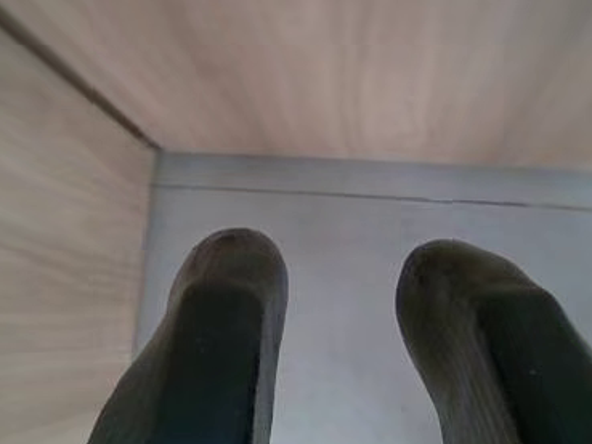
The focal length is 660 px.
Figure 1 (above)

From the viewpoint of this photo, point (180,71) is 47.7 cm away.
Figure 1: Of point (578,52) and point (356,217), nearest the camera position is point (578,52).
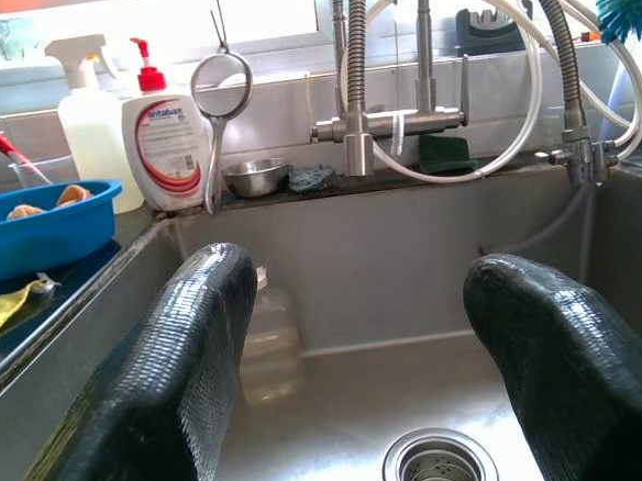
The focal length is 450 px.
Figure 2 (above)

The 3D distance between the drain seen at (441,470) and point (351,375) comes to 16.3 cm.
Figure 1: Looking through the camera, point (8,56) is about 39.8 cm away.
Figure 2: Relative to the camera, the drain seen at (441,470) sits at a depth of 42.7 cm.
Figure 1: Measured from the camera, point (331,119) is 55.5 cm away.
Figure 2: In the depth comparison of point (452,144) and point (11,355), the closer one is point (11,355).
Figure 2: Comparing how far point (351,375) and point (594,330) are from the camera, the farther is point (351,375).
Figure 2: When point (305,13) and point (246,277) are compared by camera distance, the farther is point (305,13).
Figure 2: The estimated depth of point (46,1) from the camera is 52.2 cm.
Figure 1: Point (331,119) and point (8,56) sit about 26.1 cm from each other.
